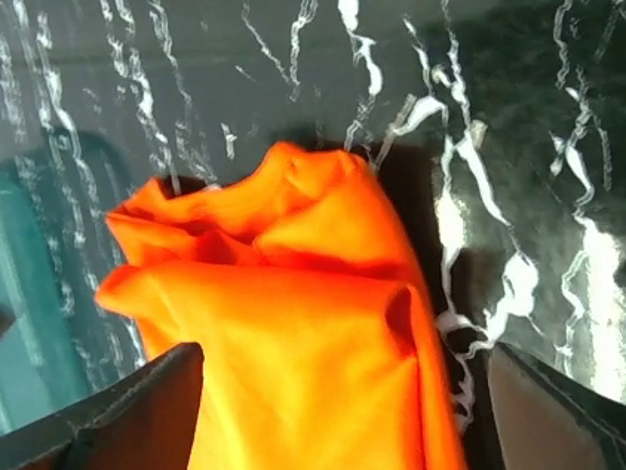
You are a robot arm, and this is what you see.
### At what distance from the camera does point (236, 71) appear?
264 mm.

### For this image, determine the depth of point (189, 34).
286 mm.

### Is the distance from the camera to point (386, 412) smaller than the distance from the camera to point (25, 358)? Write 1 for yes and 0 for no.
1

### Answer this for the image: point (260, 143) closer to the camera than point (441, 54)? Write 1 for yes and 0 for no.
0

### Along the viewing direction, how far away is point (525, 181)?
169 mm.

